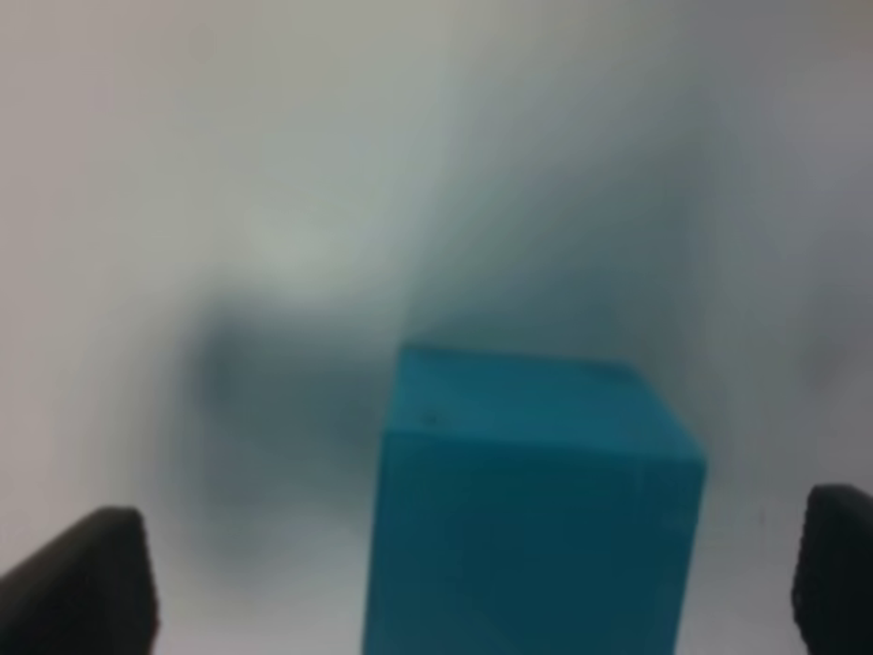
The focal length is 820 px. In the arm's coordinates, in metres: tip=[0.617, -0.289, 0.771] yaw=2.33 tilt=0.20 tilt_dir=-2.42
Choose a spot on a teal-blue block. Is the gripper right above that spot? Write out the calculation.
Teal-blue block: pixel (531, 504)
Going straight down, the gripper lands at: (465, 543)
Gap right in the image ≈ 0.007 m
Gap up in the image ≈ 0.013 m
Image right, in the arm's axes = (cos(yaw), sin(yaw)) = (cos(2.33), sin(2.33)) = (-0.688, 0.725)
Image up, in the arm's axes = (-sin(yaw), cos(yaw)) = (-0.725, -0.688)
Move = gap right * image right + gap up * image up = 0.007 * (-0.688, 0.725) + 0.013 * (-0.725, -0.688) = (-0.014, -0.004) m
New position = tip + move = (0.617, -0.289) + (-0.014, -0.004) = (0.603, -0.293) m
Distance to move = sqrt((-0.014)^2 + (-0.004)^2) = 0.015 m
Lined up (within 0.02 m)? 0.015 < 0.02, so yes
